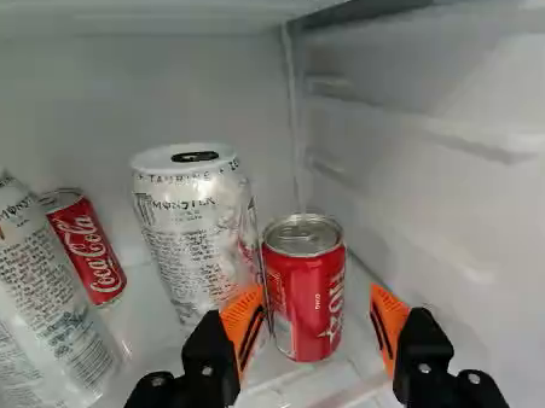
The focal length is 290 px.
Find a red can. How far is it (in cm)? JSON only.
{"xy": [73, 219], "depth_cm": 23.9}
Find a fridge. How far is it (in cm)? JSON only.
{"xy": [473, 102], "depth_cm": 16.7}
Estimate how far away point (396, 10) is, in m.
0.20
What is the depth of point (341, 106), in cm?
28.2
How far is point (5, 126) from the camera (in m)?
0.24
